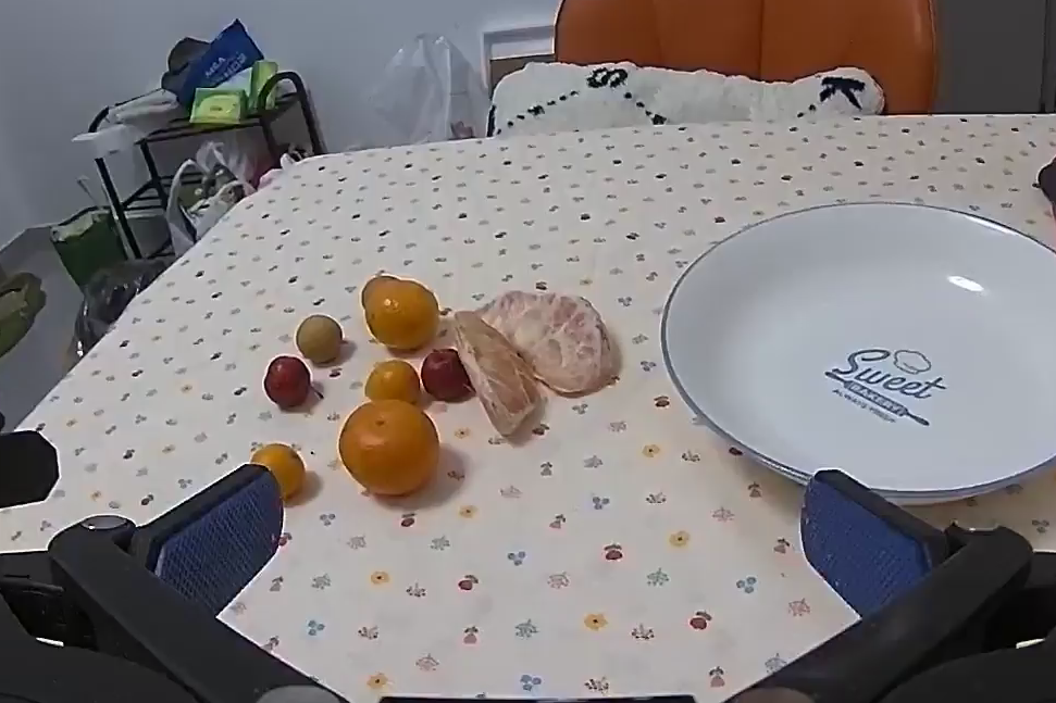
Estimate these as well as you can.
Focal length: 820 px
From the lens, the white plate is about thirty-five centimetres away.
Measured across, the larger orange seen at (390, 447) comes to four centimetres.
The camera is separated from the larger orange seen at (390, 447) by thirty-three centimetres.
